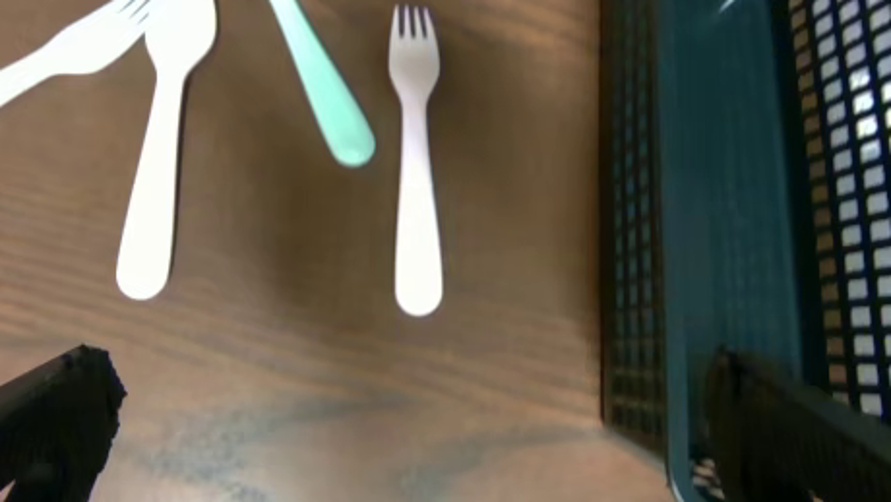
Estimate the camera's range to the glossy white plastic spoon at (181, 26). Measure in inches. 12.4
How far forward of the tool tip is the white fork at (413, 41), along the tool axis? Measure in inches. 10.0
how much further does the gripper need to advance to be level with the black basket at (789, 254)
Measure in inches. 7.7
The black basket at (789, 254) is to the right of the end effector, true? Yep
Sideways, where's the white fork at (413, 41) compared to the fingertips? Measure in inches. right: 0.2
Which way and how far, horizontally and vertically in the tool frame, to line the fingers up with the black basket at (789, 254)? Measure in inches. right: 7.8; down: 4.4
